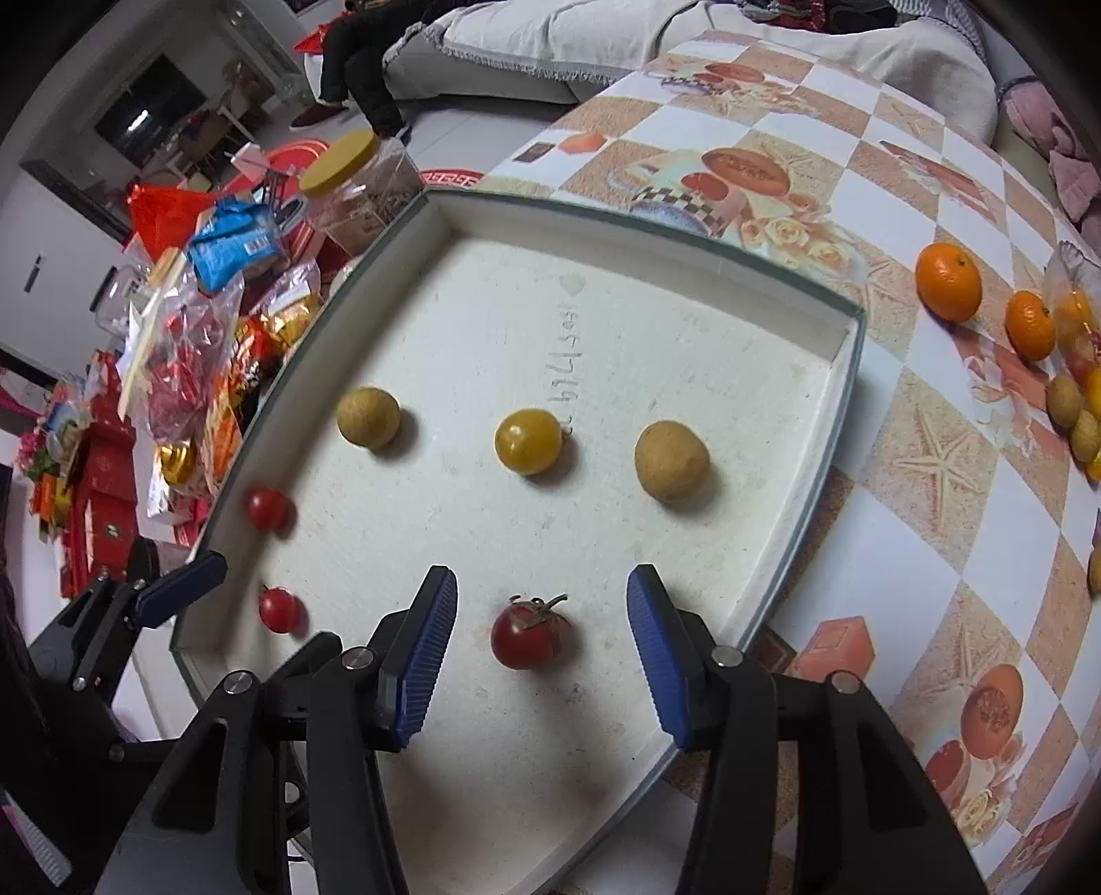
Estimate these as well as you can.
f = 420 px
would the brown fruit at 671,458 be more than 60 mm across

No.

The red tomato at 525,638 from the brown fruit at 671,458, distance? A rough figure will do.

70 mm.

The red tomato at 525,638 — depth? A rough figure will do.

124 mm.

